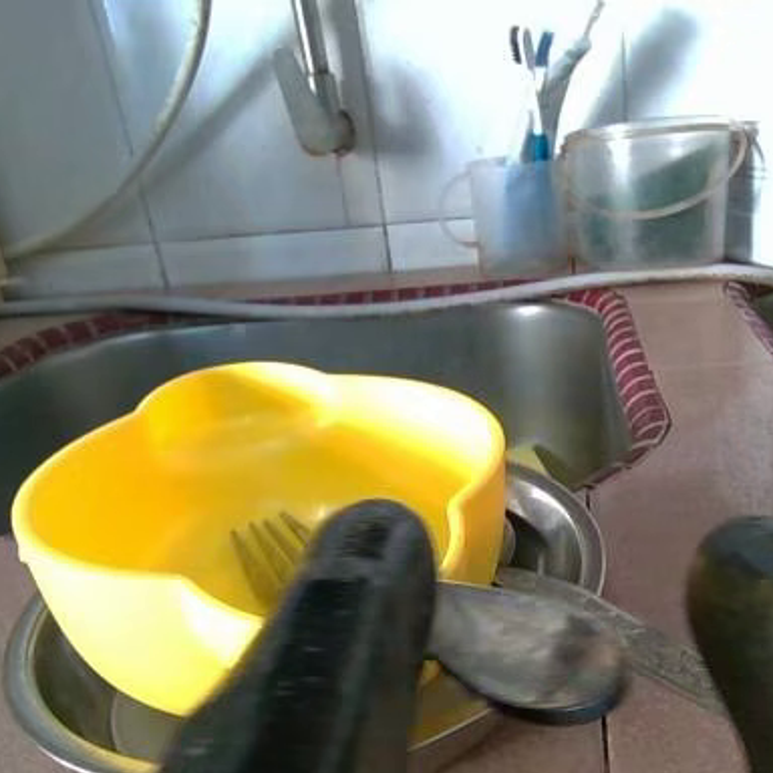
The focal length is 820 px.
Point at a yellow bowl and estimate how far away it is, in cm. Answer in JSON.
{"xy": [125, 518], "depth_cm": 20.5}
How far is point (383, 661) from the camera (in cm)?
7.3
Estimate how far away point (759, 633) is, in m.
0.084
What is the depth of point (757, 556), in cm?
9.3
